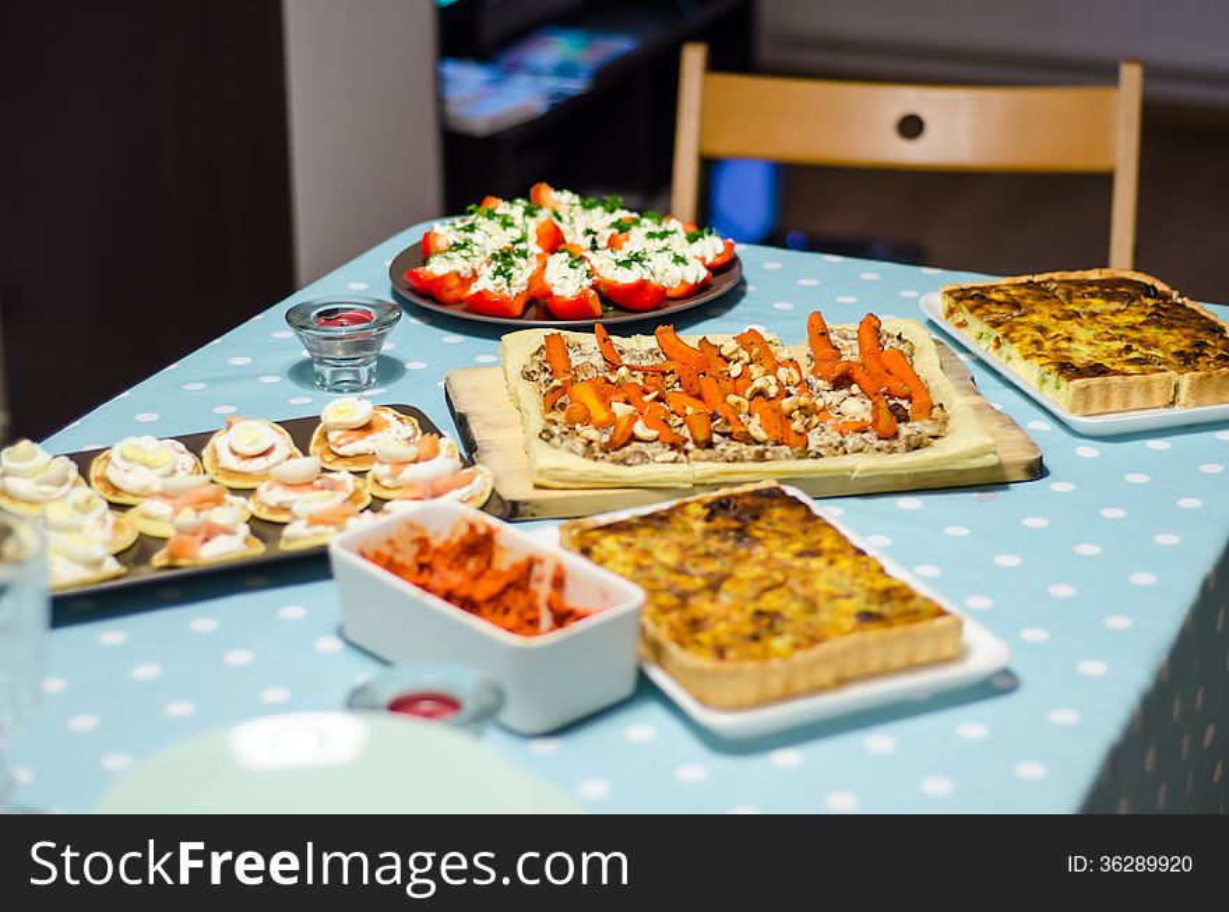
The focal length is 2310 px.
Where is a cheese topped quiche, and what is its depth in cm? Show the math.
Pixel: (764, 598)
Edge pixels: (563, 539), (957, 651)
Size in pixels = sqrt((957 - 563)^2 + (651 - 539)^2) = 410 px
Actual size ≈ 25.5 cm
Distance from the camera = focal length * actual size / size in pixels = 2310 * 25.5 / 410 = 143.7 cm
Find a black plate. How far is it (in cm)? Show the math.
Pixel: (256, 527)
Edge pixels: (55, 594), (469, 460)
Size in pixels = sqrt((469 - 55)^2 + (594 - 460)^2) = 435 px
Actual size ≈ 29.3 cm
Distance from the camera = focal length * actual size / size in pixels = 2310 * 29.3 / 435 = 155.6 cm
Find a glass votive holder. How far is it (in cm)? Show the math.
Pixel: (433, 694)
Edge pixels: (355, 687), (503, 701)
Size in pixels = sqrt((503 - 355)^2 + (701 - 687)^2) = 149 px
Actual size ≈ 8.6 cm
Distance from the camera = focal length * actual size / size in pixels = 2310 * 8.6 / 149 = 133.3 cm
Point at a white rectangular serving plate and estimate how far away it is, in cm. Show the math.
Pixel: (847, 694)
Edge pixels: (536, 535), (1006, 665)
Size in pixels = sqrt((1006 - 536)^2 + (665 - 535)^2) = 488 px
Actual size ≈ 29.2 cm
Distance from the camera = focal length * actual size / size in pixels = 2310 * 29.2 / 488 = 138.2 cm
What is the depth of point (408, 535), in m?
1.485
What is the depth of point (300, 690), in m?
1.428
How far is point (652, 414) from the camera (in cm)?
169.6
